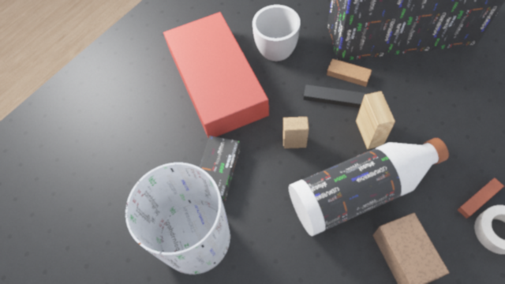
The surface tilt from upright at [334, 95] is 90°.
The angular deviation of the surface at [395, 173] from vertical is 64°.
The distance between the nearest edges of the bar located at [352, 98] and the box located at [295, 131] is 5.8 centimetres.
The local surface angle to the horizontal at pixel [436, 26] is 90°.
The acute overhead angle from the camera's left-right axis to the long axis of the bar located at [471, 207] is 37°.
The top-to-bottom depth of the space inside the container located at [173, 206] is 11.8 centimetres.
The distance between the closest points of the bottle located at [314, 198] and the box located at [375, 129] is 1.4 centimetres.
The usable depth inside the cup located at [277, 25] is 5.2 centimetres.
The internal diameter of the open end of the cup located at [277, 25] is 6.0 centimetres.
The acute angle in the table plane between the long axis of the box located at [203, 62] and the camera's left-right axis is 67°.
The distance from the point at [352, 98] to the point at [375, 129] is 8.7 centimetres.
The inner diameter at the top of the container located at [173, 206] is 9.0 centimetres.
